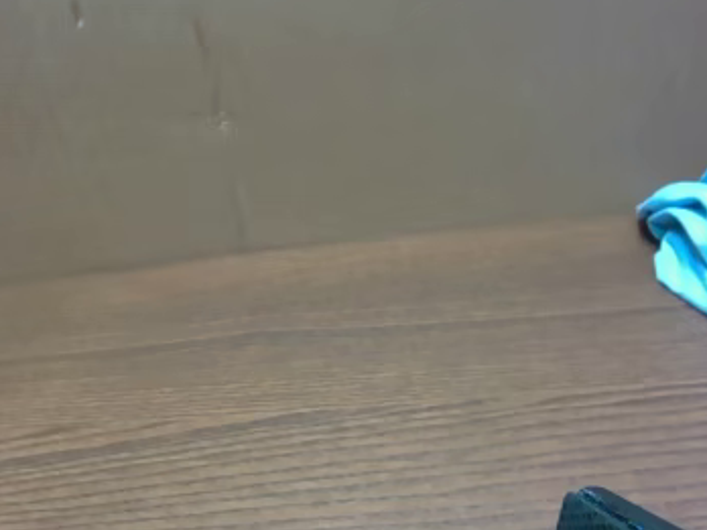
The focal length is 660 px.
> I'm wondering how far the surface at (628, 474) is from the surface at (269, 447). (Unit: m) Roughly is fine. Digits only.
0.19
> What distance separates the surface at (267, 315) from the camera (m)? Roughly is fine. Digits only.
0.53
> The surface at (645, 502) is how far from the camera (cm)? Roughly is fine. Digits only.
33
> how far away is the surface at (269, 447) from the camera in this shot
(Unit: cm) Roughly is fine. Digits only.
38
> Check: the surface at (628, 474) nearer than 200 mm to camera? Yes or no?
No.
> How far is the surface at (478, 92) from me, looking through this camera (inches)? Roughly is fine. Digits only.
23
